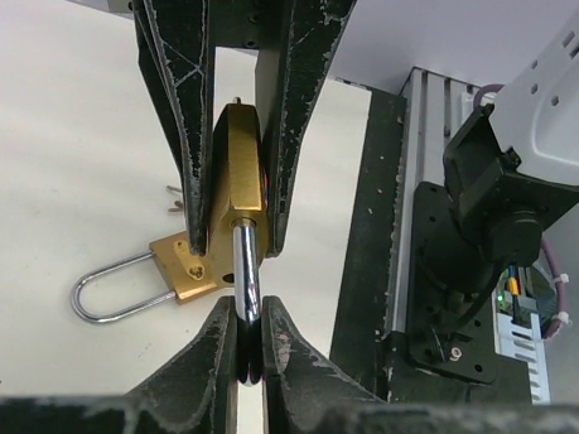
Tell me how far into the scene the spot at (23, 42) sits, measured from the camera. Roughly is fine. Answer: 51 cm
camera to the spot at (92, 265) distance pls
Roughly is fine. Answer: 37 cm
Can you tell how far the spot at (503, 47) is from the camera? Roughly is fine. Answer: 61 cm
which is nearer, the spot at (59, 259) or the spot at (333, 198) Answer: The spot at (59, 259)
